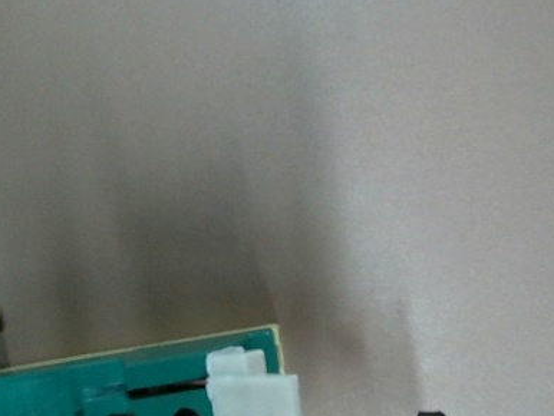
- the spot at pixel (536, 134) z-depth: 221 mm
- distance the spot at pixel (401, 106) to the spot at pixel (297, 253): 73 mm
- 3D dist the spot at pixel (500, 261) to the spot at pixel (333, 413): 90 mm
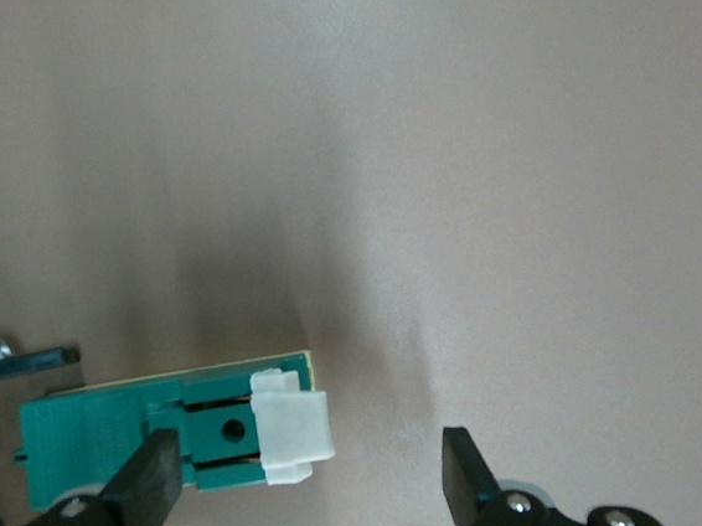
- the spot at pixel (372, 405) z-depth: 226 mm
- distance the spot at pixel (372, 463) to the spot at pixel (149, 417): 103 mm
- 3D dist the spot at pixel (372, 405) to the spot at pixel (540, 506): 125 mm
